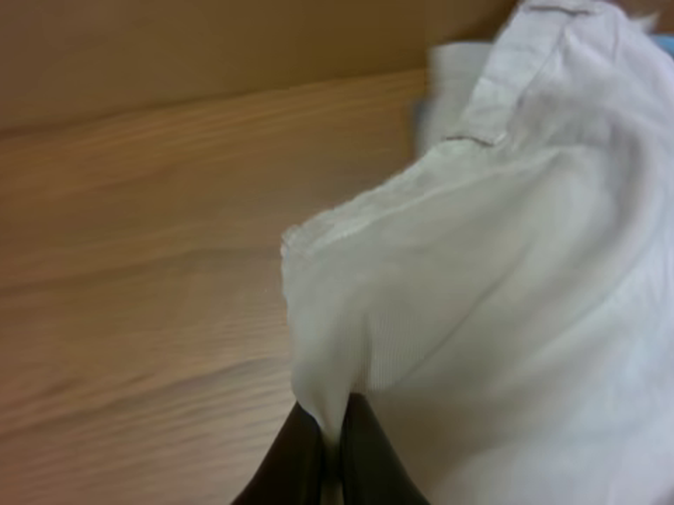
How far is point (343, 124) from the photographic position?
0.43 m

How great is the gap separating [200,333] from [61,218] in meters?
0.18

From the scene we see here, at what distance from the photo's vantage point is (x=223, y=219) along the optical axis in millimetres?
410

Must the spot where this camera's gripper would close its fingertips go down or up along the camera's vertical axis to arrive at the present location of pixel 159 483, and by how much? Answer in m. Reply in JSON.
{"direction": "down", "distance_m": 0.147}

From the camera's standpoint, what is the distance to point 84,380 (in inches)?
14.96

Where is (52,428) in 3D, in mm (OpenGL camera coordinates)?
(-236, -146, -371)

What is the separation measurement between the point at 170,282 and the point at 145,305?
2.9 centimetres

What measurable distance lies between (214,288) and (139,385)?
10.0 cm

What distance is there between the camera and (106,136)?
0.44 m

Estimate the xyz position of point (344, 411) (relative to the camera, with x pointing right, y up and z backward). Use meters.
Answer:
(0.001, -0.028, -0.081)

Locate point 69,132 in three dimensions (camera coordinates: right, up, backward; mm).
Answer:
(-266, 119, -445)

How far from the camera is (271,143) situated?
1.399 feet

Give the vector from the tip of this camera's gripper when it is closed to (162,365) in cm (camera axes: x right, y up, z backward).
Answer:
(-14.5, -6.0, -28.4)

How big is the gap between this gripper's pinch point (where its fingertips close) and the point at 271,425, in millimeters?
290

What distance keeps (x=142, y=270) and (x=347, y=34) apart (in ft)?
0.89

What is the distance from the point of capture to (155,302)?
1.293 feet

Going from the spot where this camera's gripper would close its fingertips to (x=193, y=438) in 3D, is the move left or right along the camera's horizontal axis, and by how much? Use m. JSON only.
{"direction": "left", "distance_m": 0.114}

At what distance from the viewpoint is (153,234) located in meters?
0.41

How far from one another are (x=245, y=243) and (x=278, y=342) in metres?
0.09

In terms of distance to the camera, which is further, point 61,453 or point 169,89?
point 169,89

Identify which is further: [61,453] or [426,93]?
[426,93]

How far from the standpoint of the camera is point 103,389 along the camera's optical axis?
0.38m

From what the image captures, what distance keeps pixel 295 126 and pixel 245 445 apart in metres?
0.28

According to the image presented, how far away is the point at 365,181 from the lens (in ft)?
1.34
